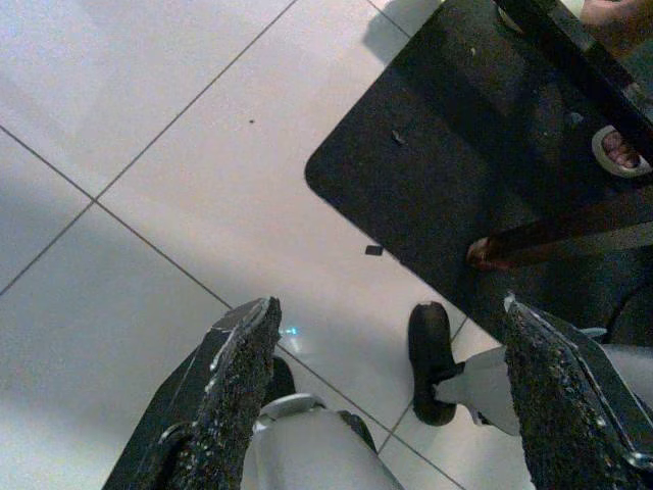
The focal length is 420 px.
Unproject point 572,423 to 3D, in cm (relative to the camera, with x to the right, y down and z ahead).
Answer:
(4.3, 3.3, 7.7)

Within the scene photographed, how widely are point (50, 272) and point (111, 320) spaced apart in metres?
0.115

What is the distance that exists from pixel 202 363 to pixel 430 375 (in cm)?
65.3

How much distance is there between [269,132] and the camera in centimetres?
69.8

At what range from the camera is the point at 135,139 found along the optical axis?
25.91 inches

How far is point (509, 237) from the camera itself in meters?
0.662

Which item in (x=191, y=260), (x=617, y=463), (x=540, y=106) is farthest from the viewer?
(x=540, y=106)

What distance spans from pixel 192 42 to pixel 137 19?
96 mm

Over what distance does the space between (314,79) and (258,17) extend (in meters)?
0.147

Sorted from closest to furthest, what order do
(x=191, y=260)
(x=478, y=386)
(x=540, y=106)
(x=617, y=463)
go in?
1. (x=617, y=463)
2. (x=478, y=386)
3. (x=191, y=260)
4. (x=540, y=106)

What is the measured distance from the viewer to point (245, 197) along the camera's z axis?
0.674 meters

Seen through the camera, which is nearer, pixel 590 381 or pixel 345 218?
pixel 590 381

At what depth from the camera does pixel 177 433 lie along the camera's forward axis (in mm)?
68

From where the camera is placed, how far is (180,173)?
0.662m

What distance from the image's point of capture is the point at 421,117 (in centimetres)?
75.6

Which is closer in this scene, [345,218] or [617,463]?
[617,463]

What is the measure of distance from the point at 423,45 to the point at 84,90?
594mm

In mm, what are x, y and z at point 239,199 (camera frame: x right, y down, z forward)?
(-157, -73, 672)

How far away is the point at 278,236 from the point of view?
0.675 m

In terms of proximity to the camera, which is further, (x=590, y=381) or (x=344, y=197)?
(x=344, y=197)

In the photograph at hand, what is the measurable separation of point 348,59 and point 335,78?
0.045 meters

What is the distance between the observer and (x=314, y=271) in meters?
0.680

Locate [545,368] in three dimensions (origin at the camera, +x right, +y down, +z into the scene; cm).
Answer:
(4.4, 2.6, 8.7)
